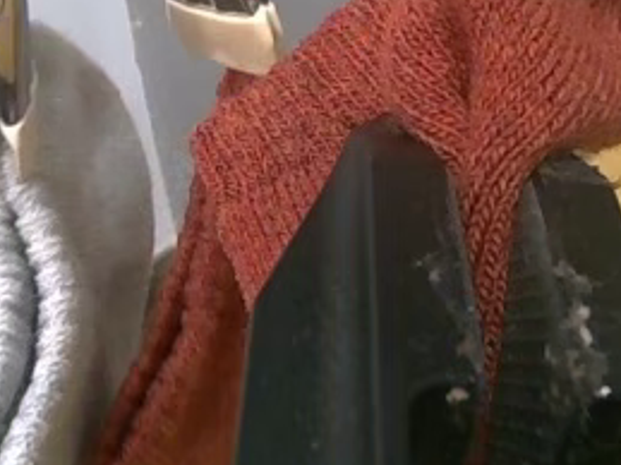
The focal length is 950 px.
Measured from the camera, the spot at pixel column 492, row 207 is 7.9 cm away.
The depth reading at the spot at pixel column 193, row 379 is 11.9 cm.
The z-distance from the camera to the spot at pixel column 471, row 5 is 8.2 cm.
